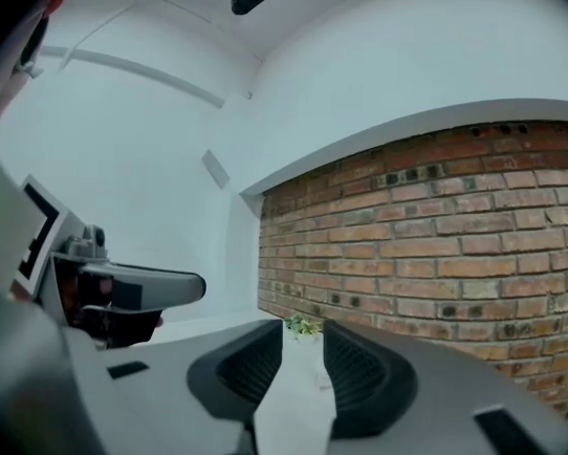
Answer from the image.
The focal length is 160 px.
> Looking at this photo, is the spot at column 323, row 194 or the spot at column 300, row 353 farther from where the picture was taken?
spot at column 323, row 194
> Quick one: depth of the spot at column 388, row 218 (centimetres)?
43.6
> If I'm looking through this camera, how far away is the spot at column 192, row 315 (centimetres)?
74.2
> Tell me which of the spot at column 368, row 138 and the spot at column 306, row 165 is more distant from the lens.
spot at column 306, row 165
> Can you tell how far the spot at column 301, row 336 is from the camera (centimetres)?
43.7
